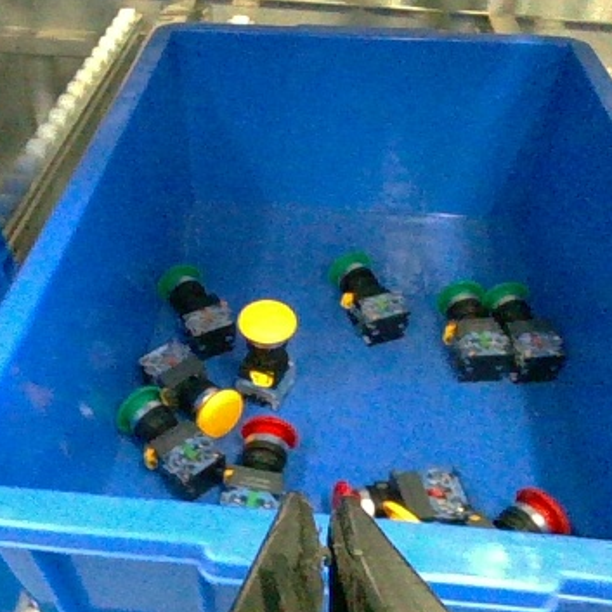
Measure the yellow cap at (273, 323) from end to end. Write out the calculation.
Actual size ≈ 4.3 cm
Opposite edges: (238, 323), (297, 323)
Size in the image = 297 - 238 = 59 px
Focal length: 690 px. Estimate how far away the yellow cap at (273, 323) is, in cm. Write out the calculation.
Depth = focal length × actual size / size in the image = 690 × 4.3 / 59 = 50.3 cm
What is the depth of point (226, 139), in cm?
65.8
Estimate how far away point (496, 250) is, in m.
0.644
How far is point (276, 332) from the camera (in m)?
0.495
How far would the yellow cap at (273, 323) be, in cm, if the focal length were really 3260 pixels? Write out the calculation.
Depth = focal length × actual size / size in the image = 3260 × 4.3 / 59 = 237.6 cm
